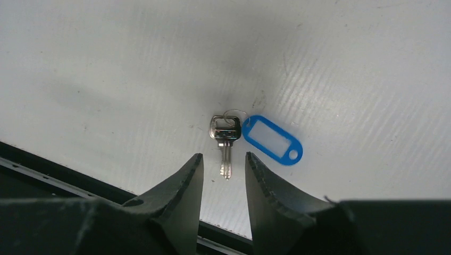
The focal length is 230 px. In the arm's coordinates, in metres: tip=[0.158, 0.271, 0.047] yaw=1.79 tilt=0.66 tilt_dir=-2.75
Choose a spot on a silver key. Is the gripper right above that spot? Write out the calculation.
Silver key: at (225, 139)
Where the gripper would land: (229, 143)
Gap right in the picture ≈ -0.002 m
Gap up in the picture ≈ 0.004 m
Picture right, in the arm's axes = (cos(yaw), sin(yaw)) = (cos(1.79), sin(1.79)) = (-0.217, 0.976)
Picture up, in the arm's axes = (-sin(yaw), cos(yaw)) = (-0.976, -0.217)
Move = gap right × picture right + gap up × picture up = -0.002 × (-0.217, 0.976) + 0.004 × (-0.976, -0.217) = (-0.003, -0.003) m
Goal = tip + move = (0.158, 0.271) + (-0.003, -0.003) = (0.155, 0.268) m
Length of the move = √((-0.003)² + (-0.003)²) = 0.004 m
Lined up (within 0.02 m)? 0.004 < 0.02, so yes
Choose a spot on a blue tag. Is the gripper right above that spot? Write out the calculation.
Blue tag: at (273, 139)
Where the gripper would land: (229, 143)
Gap right in the picture ≈ 0.034 m
Gap up in the picture ≈ 0.003 m
Picture right, in the arm's axes = (cos(yaw), sin(yaw)) = (cos(1.79), sin(1.79)) = (-0.217, 0.976)
Picture up, in the arm's axes = (-sin(yaw), cos(yaw)) = (-0.976, -0.217)
Move = gap right × picture right + gap up × picture up = 0.034 × (-0.217, 0.976) + 0.003 × (-0.976, -0.217) = (-0.010, 0.033) m
Goal = tip + move = (0.158, 0.271) + (-0.010, 0.033) = (0.148, 0.304) m
Length of the move = √((-0.010)² + 0.033²) = 0.034 m
Lined up (within 0.02 m)? 0.034 ≥ 0.02, so no
